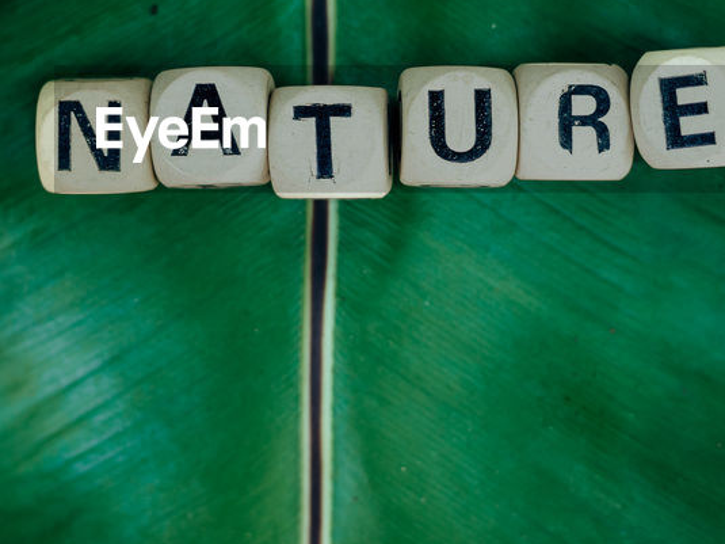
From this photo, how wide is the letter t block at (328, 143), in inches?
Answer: 0.4
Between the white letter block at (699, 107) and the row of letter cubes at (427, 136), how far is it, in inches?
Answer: 0.9
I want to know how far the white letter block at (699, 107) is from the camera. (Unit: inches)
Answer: 4.1
